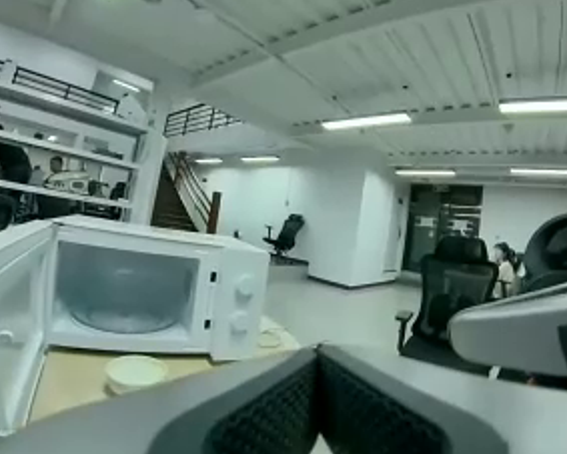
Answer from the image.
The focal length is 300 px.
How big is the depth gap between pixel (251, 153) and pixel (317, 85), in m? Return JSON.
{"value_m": 2.0}
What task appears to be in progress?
Possibly placing a bowl into a microwave.
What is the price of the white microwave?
The price of the microwave cannot be determined from the photo.
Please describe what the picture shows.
The picture shows a gripper in front of an open white microwave and a pale bowl on a table, in a bright office space with black chairs, shelves and a staircase.
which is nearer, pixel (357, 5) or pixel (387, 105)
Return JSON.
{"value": "pixel (357, 5)"}
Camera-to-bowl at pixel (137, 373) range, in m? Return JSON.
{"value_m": 0.5}
